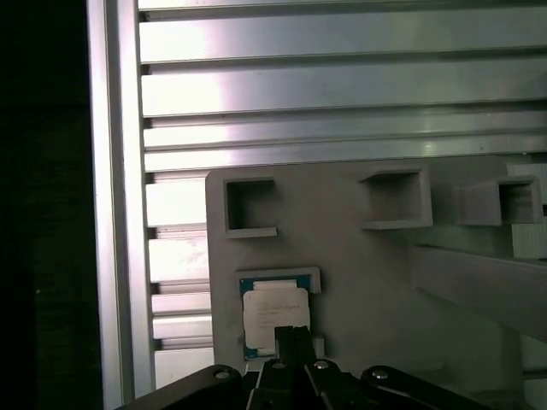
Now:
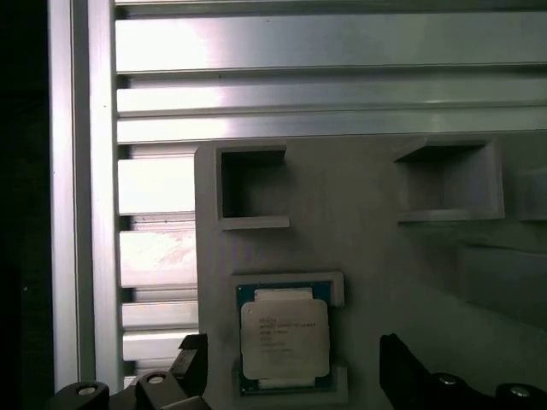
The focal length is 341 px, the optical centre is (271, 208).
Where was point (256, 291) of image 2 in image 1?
[254, 283]
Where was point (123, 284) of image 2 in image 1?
[152, 281]
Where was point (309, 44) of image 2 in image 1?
[292, 91]
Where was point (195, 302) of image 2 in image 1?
[207, 293]
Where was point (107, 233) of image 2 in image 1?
[138, 242]
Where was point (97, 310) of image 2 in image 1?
[133, 301]
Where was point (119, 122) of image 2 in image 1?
[145, 155]
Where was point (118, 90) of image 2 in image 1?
[144, 130]
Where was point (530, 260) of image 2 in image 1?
[448, 255]
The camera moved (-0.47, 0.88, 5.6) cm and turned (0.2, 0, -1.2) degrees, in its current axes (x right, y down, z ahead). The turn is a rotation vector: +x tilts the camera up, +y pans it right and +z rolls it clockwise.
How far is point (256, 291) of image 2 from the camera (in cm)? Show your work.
In image 1: (254, 283)
Lens distortion: small
Without the rotation = (254, 283) rotated by (-0.2, 0, 1.2) degrees = (252, 284)
Disparity in y = 284 - 291 = -7 px, too small to triangulate
Estimated depth ≈ 16.8 cm
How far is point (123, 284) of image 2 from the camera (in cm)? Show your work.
In image 1: (152, 281)
Lens distortion: small
Without the rotation = (152, 281) rotated by (-0.2, 0, 1.2) degrees = (150, 280)
Disparity in x = 150 - 123 = 27 px
Pixels from centre = 150 - 271 = -121 px
Depth = (focal length * move right - pixels from centre * move ahead) / disparity = (341 * (-0.47) - (-121) * 5.6) / 27 = (-160.27 - (-677.6)) / 27 = 517.33 / 27 = 19.2 cm
